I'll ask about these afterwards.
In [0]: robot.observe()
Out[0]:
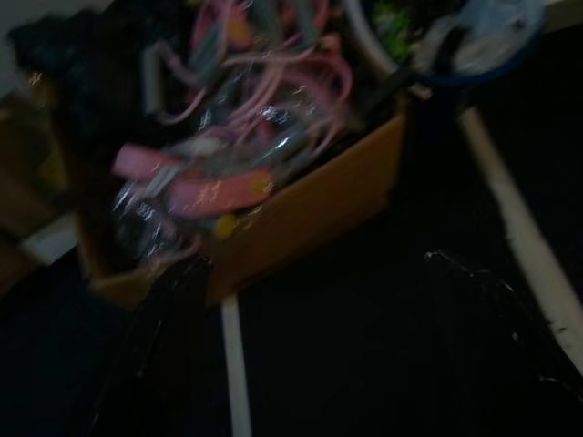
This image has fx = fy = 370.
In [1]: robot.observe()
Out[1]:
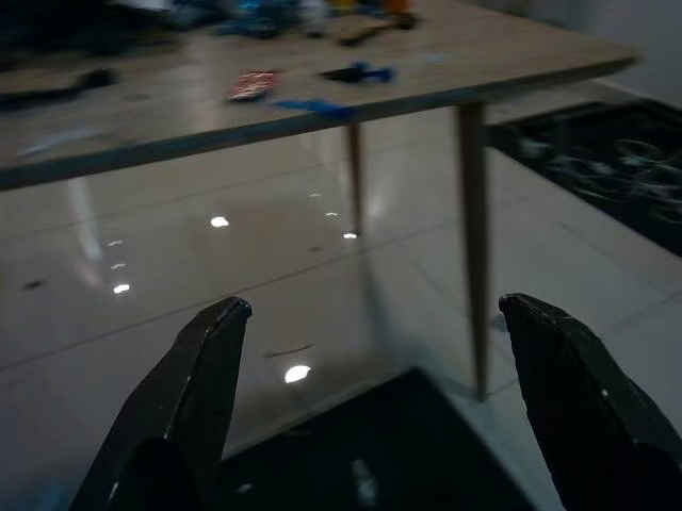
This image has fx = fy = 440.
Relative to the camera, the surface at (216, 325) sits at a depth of 93 mm.
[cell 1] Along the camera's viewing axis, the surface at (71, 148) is 331 mm out.
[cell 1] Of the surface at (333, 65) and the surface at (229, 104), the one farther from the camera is the surface at (333, 65).
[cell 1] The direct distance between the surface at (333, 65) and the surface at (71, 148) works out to 287 mm.
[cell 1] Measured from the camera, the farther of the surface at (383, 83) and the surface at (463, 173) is the surface at (463, 173).
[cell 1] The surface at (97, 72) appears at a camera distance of 433 mm.
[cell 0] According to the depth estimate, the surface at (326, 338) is 734 mm from the camera.
